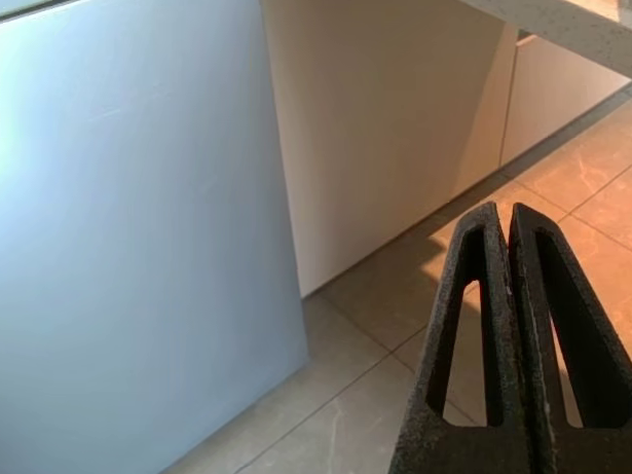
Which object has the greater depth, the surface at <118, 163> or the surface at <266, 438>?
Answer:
the surface at <266, 438>
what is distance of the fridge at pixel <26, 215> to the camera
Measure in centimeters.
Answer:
~73.5 cm
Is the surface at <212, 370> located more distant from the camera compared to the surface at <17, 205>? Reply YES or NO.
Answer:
YES
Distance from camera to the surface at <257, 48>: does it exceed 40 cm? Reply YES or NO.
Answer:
YES
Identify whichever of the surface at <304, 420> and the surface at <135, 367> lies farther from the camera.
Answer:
the surface at <304, 420>
